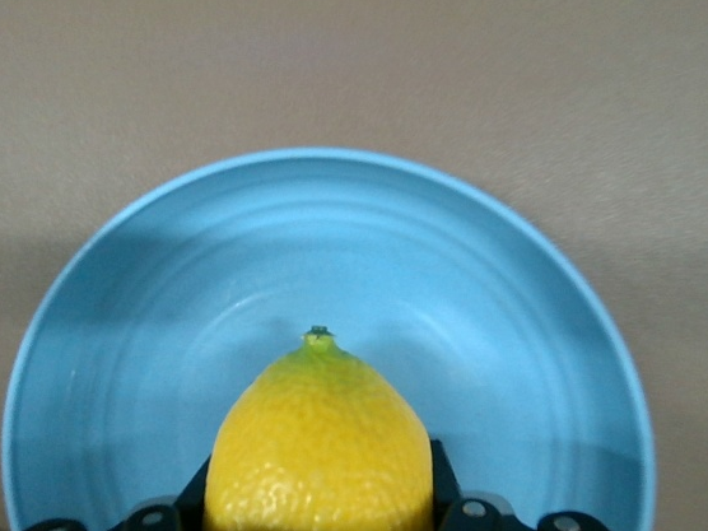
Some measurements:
- Straight-line distance, the yellow lemon @ (318, 464) to the blue plate @ (334, 241) (centimetres)? Just the number.
= 7.0
- farther from camera: the blue plate @ (334, 241) than the yellow lemon @ (318, 464)? (Y/N)
= Y
- how far away is the spot at (23, 481) from the camera in this shot
(in centimetres) Just the number.
= 15.1
- Guess how far the spot at (206, 268) is from the lens. (in centimetres) Just the number.
= 15.6
- How far into the scene is the spot at (162, 57), counting from the camera (centimetres)? Just the number.
= 16.8
